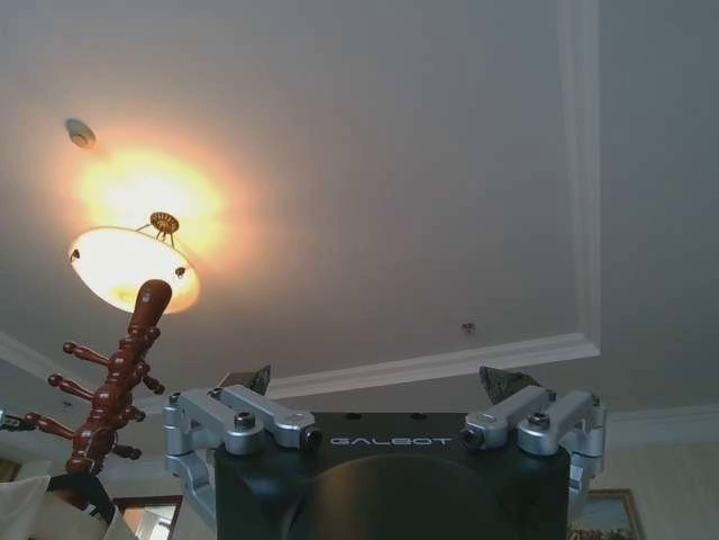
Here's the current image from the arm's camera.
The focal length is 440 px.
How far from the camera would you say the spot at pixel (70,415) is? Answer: Approximately 4.03 m
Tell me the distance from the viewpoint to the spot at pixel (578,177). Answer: Approximately 1.86 m
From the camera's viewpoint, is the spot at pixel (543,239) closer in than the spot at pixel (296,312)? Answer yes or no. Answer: Yes
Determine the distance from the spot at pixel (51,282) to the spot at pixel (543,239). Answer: Approximately 2.88 m
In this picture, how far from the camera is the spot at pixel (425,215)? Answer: Approximately 2.12 m
